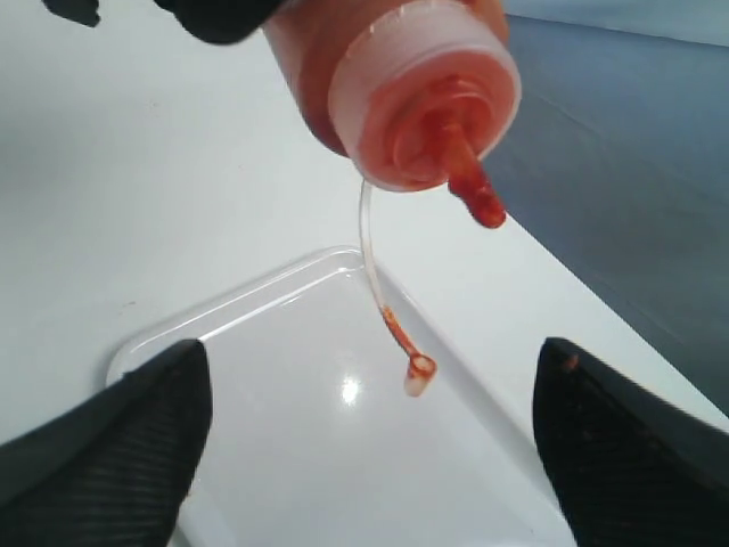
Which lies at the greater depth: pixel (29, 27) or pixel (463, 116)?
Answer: pixel (29, 27)
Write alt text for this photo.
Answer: A squeeze bottle with a red-smeared tip is held upside down near a white tray, with dark gripper fingers at the bottom corners.
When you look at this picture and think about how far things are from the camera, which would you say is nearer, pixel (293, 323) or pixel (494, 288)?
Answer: pixel (293, 323)
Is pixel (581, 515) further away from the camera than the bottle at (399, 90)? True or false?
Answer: false
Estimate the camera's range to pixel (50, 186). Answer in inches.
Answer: 15.4 inches
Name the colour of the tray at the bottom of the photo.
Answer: The tray is white.
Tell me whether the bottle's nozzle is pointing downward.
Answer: Yes, the nozzle points downward.
